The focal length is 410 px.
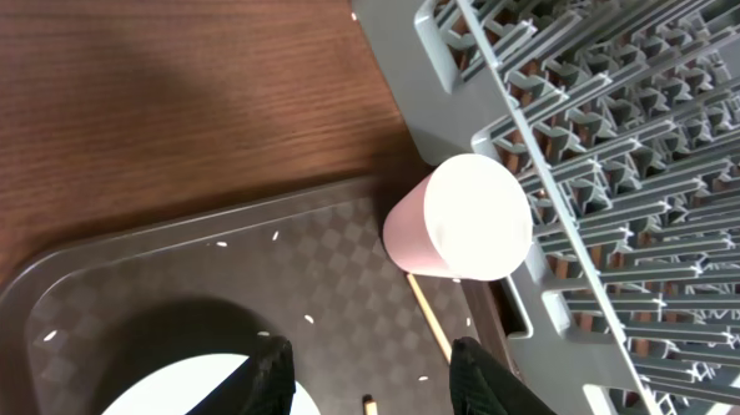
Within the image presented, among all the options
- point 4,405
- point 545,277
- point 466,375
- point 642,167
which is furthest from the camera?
point 642,167

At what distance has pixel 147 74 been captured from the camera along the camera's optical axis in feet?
0.887

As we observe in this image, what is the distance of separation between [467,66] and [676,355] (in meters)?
0.342

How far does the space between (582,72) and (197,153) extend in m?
0.357

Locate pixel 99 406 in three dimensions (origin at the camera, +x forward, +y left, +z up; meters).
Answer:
(0.219, 0.148, -0.109)

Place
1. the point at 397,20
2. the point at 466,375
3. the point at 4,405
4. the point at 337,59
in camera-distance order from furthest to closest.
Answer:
the point at 337,59
the point at 397,20
the point at 4,405
the point at 466,375

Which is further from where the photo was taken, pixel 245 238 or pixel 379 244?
pixel 379 244

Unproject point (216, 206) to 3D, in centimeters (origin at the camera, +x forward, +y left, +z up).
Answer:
(26.9, 10.1, 0.1)

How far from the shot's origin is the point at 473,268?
0.230m

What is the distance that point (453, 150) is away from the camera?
300mm

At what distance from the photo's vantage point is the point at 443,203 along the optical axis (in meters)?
0.233

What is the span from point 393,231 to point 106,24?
234 millimetres

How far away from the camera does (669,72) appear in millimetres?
465

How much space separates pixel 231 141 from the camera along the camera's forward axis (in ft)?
0.923

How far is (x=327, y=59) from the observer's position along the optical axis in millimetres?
324

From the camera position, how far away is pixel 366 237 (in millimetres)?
300

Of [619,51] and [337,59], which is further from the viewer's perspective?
[619,51]

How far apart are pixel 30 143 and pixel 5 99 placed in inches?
1.17

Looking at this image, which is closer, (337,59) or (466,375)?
(466,375)

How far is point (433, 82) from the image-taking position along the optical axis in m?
0.293

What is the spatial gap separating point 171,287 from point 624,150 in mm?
331

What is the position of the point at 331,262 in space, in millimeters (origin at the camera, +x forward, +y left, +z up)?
(285, 27, -39)

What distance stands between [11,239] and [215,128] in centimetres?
12.9
